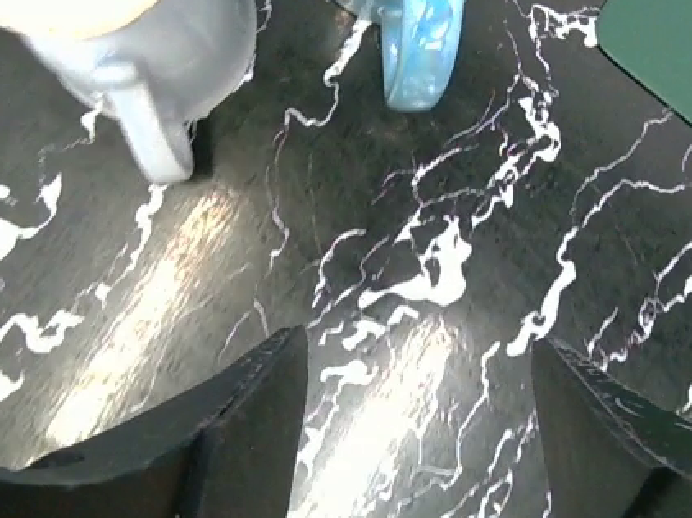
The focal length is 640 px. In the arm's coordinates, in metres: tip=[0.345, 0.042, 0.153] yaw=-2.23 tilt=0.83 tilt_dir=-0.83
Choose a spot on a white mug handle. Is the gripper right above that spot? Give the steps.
White mug handle: pixel (158, 138)
Where the gripper would land: (371, 291)
Error right in the image: about -0.078 m
Error up in the image: about 0.058 m
Image right, in the arm's axes = (cos(yaw), sin(yaw)) = (cos(-2.23), sin(-2.23)) = (-0.612, -0.790)
Image up, in the arm's axes = (-sin(yaw), cos(yaw)) = (0.790, -0.612)
Move = error right * image right + error up * image up = -0.078 * (-0.612, -0.790) + 0.058 * (0.790, -0.612) = (0.094, 0.026) m
Target = tip + move = (0.345, 0.042) + (0.094, 0.026) = (0.439, 0.068) m
Distance to move = sqrt(0.094^2 + 0.026^2) = 0.098 m
Lined up (within 0.02 m)? 0.098 >= 0.02, so no
